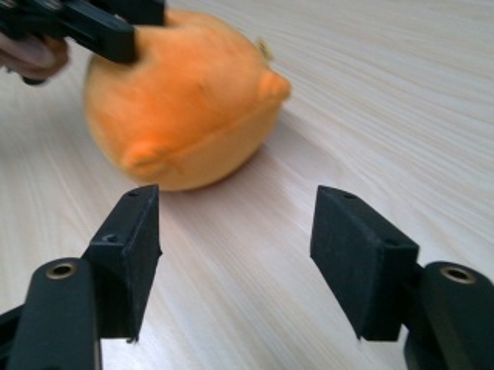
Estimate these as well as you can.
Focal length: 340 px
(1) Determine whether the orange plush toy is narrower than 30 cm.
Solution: yes
